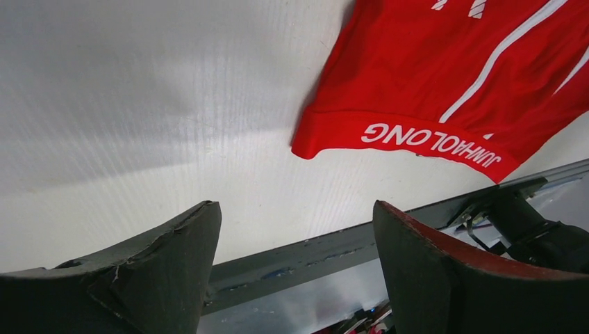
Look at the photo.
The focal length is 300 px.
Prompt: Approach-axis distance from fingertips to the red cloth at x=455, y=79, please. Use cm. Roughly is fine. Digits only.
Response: 9

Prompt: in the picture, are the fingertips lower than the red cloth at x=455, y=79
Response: yes

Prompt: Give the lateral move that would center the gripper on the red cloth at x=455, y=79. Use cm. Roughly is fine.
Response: right: 10

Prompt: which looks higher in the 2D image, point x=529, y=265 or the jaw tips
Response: the jaw tips

